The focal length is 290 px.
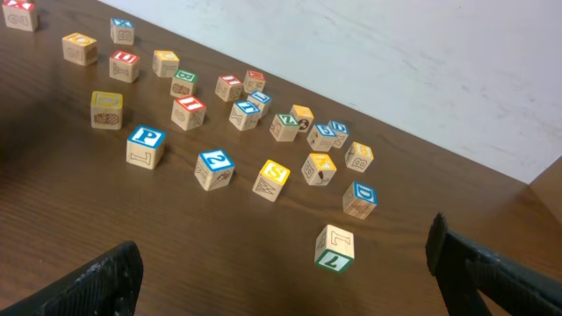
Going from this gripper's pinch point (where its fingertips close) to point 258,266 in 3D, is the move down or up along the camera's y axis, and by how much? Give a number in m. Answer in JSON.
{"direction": "down", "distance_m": 0.067}

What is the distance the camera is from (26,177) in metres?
0.248

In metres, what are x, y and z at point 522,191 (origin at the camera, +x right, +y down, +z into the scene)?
(0.524, 0.075, 0.605)

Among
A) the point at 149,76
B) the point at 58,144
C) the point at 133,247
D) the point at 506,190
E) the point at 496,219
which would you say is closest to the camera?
the point at 133,247

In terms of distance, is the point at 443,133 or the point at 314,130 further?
the point at 443,133

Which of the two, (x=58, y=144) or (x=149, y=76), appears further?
(x=149, y=76)

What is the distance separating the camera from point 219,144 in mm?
374

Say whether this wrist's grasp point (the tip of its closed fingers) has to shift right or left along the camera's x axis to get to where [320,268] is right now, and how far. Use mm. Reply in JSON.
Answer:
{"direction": "right", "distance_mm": 42}

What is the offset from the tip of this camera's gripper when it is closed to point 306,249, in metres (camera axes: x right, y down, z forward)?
(0.029, 0.062, 0.201)

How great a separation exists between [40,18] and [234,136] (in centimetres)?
37.4

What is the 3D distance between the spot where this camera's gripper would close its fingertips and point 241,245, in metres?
0.188

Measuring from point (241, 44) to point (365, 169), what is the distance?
0.356 meters

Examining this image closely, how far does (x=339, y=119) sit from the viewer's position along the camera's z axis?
553 millimetres

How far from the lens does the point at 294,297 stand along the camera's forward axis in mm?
253

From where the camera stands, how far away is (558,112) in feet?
1.777

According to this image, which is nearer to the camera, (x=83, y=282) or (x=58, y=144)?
(x=83, y=282)

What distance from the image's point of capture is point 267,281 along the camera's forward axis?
0.255 metres

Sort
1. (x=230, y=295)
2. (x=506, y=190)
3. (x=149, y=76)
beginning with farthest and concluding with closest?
1. (x=506, y=190)
2. (x=149, y=76)
3. (x=230, y=295)

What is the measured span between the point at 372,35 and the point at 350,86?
104 mm

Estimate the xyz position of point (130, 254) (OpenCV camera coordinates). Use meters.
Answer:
(-0.046, 0.030, 0.088)

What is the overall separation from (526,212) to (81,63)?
2.610 ft

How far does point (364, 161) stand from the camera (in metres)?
0.428

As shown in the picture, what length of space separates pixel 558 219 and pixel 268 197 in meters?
0.616

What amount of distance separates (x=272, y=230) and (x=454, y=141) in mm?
512

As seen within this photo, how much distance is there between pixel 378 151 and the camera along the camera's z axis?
1.683 feet

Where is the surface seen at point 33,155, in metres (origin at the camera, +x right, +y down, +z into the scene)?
(-0.230, -0.001, 0.266)

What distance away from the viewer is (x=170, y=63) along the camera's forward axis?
17.14 inches
